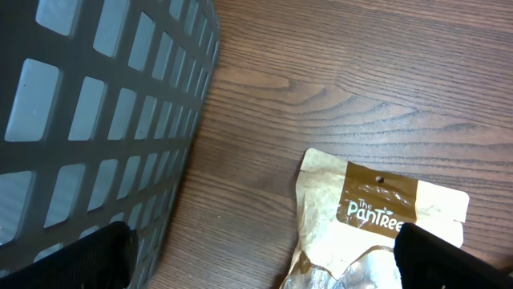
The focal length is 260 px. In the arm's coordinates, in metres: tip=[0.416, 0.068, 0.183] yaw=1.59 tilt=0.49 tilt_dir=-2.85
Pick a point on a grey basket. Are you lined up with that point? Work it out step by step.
Grey basket: at (95, 104)
Spot straight below the gripper: (280, 180)
Error right in the image ≈ -0.073 m
Error up in the image ≈ 0.051 m
Image right, in the arm's axes = (cos(yaw), sin(yaw)) = (cos(1.59), sin(1.59)) = (-0.019, 1.000)
Image up, in the arm's axes = (-sin(yaw), cos(yaw)) = (-1.000, -0.019)
Move = error right · image right + error up · image up = -0.073 · (-0.019, 1.000) + 0.051 · (-1.000, -0.019) = (-0.050, -0.074) m
Target = tip + move = (0.416, 0.068) + (-0.050, -0.074) = (0.366, -0.006) m
Distance to move = √((-0.050)² + (-0.074)²) = 0.089 m
Lined up (within 0.02 m)? 0.089 ≥ 0.02, so no
